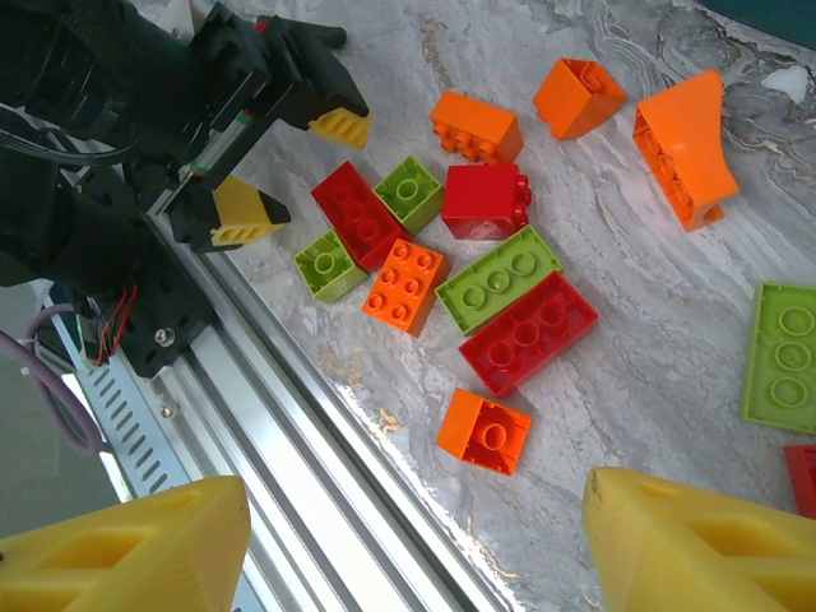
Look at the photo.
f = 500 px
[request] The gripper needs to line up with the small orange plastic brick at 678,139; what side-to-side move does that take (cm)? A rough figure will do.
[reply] Right by 13 cm.
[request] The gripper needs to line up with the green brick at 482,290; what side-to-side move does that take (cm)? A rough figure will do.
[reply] Right by 4 cm.
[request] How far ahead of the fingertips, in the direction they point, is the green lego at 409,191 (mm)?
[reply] 231 mm.
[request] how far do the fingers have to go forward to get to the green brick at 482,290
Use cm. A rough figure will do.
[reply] 18 cm.
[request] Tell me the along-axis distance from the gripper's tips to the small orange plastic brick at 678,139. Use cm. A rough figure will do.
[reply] 18 cm.
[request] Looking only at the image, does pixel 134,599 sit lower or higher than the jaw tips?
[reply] Lower.
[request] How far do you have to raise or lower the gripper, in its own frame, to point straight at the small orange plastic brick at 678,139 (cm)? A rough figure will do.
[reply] Up by 4 cm.
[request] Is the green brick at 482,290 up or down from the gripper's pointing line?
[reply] Down.
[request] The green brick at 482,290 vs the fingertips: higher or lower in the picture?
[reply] Higher.
